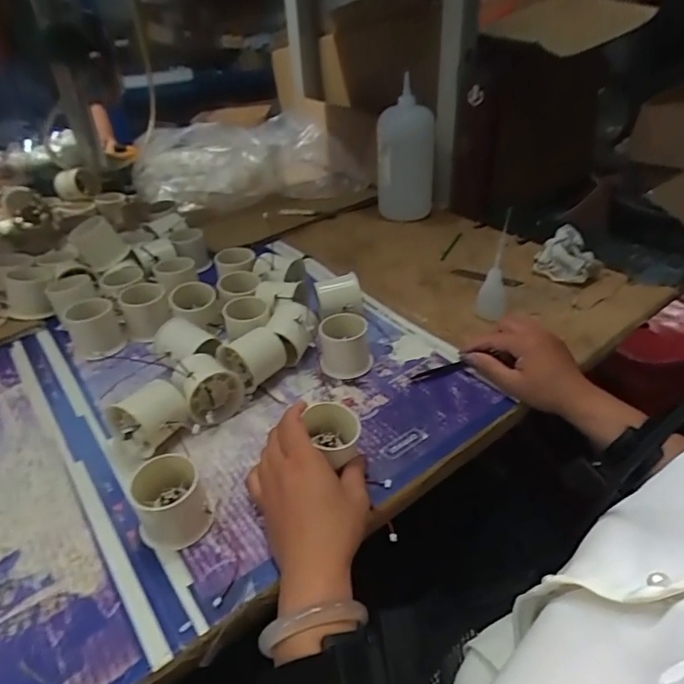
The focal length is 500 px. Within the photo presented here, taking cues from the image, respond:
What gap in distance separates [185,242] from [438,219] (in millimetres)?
436

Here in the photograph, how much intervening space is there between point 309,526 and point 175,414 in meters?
0.192

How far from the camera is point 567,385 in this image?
0.471 m

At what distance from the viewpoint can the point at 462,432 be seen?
0.463m

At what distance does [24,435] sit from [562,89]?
40.77 inches

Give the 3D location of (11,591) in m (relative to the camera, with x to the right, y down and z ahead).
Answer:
(-0.238, 0.180, 0.358)

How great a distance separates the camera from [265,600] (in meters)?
0.351

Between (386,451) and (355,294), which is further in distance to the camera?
(355,294)

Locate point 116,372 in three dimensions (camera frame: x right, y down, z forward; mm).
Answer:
(-243, 33, 534)

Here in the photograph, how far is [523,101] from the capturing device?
0.897 meters

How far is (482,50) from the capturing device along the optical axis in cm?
81.1

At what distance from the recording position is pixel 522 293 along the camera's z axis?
2.156 feet

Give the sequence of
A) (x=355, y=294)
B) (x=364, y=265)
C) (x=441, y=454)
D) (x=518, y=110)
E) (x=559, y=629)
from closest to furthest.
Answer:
(x=559, y=629)
(x=441, y=454)
(x=355, y=294)
(x=364, y=265)
(x=518, y=110)

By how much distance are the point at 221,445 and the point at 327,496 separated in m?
0.156

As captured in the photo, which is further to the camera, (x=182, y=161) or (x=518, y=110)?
(x=182, y=161)

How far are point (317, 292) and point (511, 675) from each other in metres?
0.440

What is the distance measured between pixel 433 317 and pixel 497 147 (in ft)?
1.575

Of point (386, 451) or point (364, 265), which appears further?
point (364, 265)

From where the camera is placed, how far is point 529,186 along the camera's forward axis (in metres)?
1.051

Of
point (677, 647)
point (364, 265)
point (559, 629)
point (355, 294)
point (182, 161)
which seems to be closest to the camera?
point (677, 647)

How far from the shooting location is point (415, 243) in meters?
0.797

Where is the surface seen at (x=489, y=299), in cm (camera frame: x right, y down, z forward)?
(17.6, -5.0, 59.2)

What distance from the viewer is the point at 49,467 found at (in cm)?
44.5
